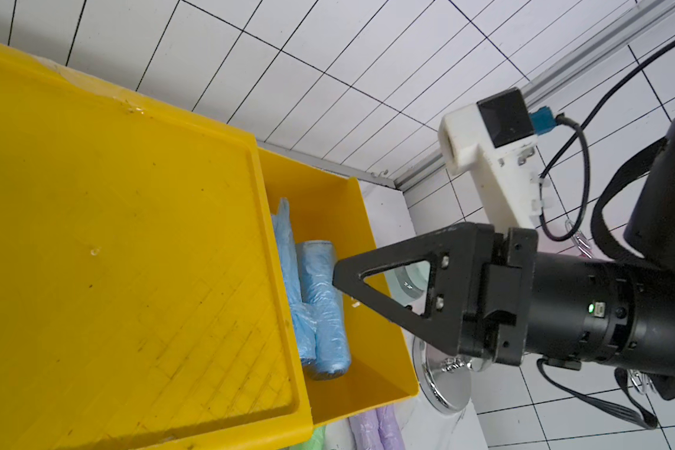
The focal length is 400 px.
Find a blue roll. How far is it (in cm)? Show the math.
Location: (316, 251)
Opposite edges: (316, 241), (332, 378)
Apparent size = sqrt((332 - 316)^2 + (378 - 241)^2) = 138 px
Actual size: about 10.2 cm
Distance = focal length * actual size / apparent size = 400 * 10.2 / 138 = 29.6 cm
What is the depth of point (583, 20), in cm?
61.4
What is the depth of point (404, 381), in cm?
31.3
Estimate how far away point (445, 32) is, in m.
0.559
